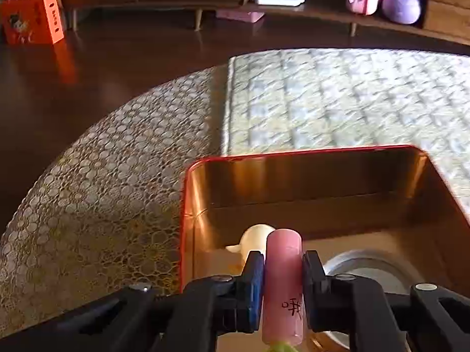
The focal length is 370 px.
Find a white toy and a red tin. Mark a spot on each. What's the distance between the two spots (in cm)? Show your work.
White toy: at (256, 238), depth ≈ 24.8 cm
Red tin: at (431, 205), depth ≈ 26.9 cm
Gap in the image plane ≈ 13.3 cm
Depth gap = 26.9 − 24.8 = 2.1 cm
Total distance = √(gap in the image plane² + depth gap²) = √(13.3² + 2.1²) = 13.5 cm
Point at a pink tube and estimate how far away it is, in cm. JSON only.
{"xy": [283, 287], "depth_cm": 13.6}
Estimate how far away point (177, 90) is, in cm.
45.4
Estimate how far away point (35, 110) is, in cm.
130.6
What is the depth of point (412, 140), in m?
0.384
